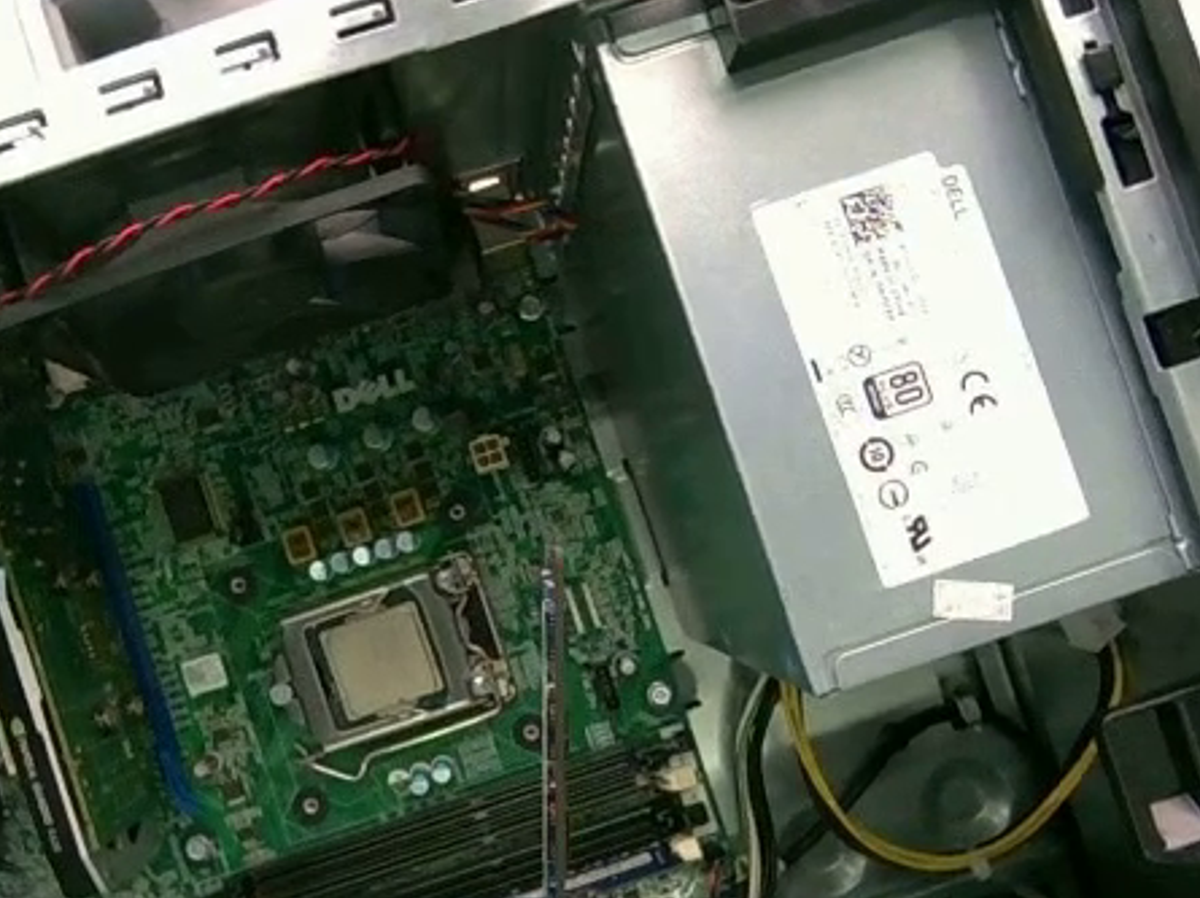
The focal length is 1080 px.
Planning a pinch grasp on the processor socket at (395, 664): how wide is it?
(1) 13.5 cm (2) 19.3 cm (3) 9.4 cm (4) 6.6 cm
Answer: 4
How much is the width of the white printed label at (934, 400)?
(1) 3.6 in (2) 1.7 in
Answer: 2
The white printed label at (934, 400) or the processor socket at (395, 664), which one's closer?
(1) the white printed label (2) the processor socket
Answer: 1
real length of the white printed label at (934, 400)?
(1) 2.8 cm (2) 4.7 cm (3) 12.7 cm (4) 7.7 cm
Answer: 4
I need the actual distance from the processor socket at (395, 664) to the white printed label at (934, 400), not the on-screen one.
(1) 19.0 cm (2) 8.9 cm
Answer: 1
